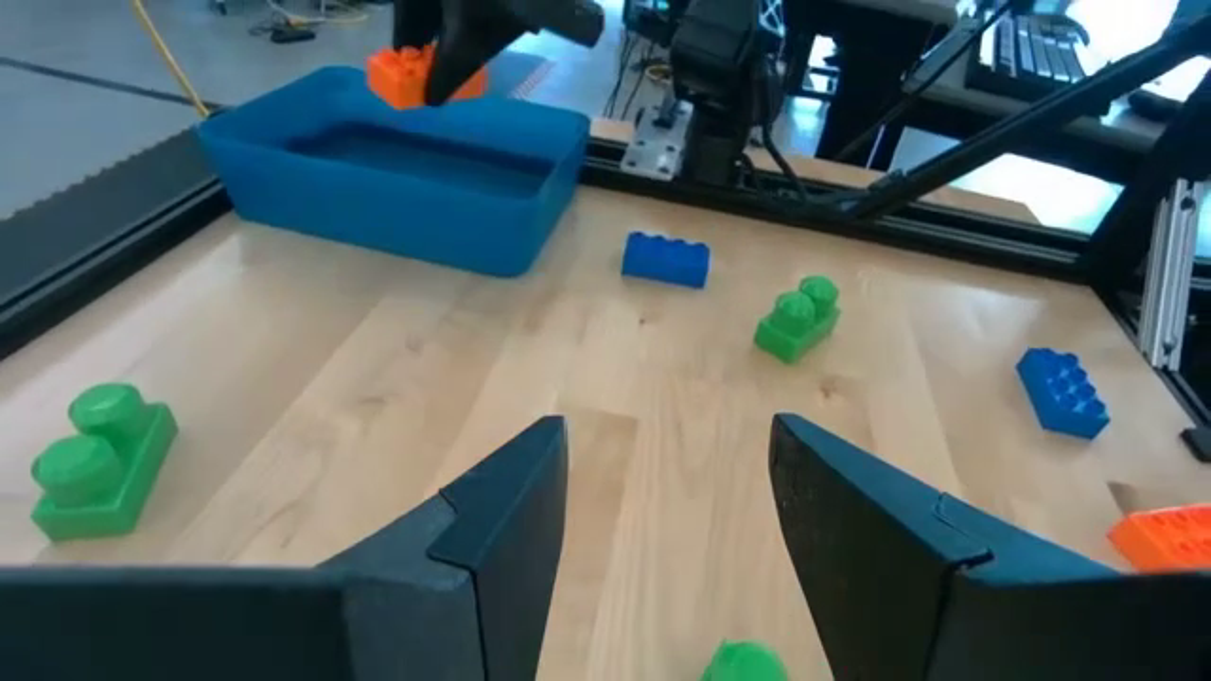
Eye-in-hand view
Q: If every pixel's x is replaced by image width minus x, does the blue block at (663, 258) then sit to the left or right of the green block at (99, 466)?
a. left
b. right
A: a
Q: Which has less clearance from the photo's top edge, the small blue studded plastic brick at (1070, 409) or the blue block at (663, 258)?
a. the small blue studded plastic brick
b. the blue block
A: b
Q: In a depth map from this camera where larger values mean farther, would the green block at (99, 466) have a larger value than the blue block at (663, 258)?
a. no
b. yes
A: a
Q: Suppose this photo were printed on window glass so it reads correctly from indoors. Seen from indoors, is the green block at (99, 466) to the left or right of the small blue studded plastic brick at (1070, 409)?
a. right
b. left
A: b
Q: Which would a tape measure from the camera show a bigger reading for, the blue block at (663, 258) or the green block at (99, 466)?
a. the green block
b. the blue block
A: b
